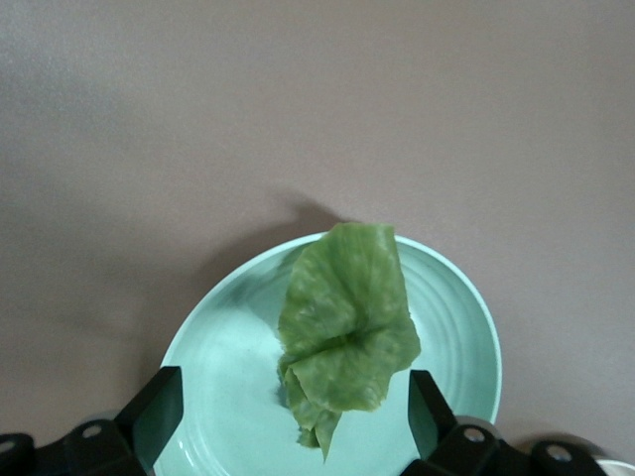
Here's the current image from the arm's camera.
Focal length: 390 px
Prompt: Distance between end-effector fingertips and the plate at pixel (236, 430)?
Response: 6.9 cm, roughly.

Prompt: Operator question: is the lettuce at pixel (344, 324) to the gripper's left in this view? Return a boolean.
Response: false

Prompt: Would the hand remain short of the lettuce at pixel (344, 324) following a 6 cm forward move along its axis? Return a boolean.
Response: false

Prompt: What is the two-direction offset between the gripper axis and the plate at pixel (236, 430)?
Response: Go 3.5 cm to the left and 4.4 cm down.

